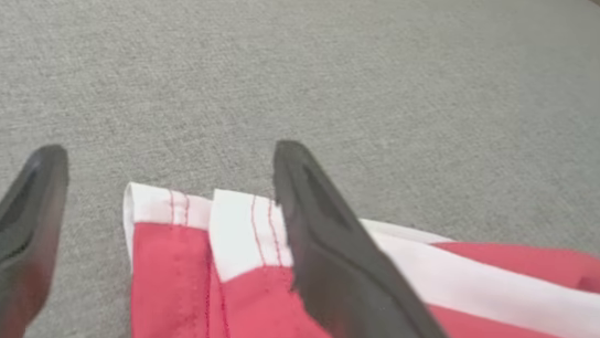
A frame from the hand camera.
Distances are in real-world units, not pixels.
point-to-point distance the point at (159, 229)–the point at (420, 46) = 22 centimeters
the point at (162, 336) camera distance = 13 centimeters
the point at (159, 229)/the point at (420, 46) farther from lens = The point at (420, 46)
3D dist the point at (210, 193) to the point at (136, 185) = 3 centimeters
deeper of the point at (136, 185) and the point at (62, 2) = The point at (62, 2)
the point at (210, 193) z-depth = 18 centimeters
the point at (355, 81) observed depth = 26 centimeters
